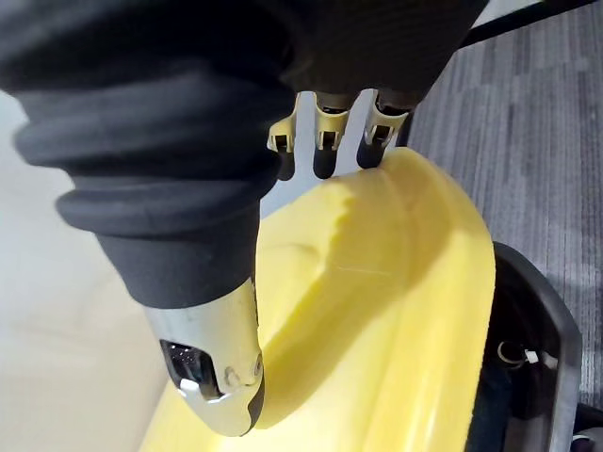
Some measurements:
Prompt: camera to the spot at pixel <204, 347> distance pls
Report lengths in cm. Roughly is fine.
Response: About 6 cm.

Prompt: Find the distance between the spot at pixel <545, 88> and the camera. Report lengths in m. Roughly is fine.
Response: About 0.62 m.

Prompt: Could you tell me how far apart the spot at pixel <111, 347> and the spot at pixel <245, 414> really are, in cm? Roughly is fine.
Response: About 28 cm.

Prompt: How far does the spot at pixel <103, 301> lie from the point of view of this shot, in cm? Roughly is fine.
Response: About 28 cm.

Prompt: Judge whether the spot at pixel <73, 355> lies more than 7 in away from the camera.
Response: Yep.

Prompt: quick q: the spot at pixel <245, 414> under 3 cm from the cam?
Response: Nope.

